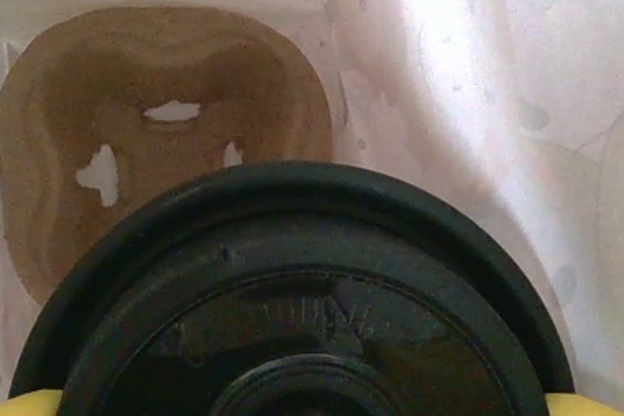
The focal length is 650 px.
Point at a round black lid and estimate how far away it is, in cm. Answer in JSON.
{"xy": [302, 362], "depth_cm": 8.1}
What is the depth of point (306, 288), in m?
0.082
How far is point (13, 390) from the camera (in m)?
0.095
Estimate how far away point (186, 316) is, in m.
0.082
